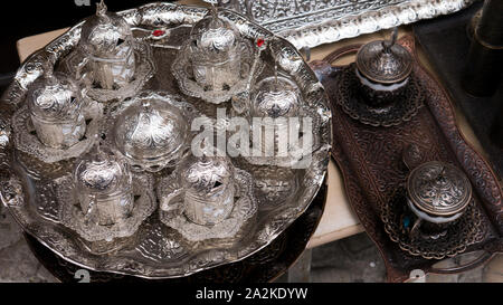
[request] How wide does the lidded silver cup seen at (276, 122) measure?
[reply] Approximately 0.07 m.
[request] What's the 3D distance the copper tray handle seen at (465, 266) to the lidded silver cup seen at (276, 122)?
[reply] Approximately 0.27 m.
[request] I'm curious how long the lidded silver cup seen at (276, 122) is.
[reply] Approximately 0.10 m.
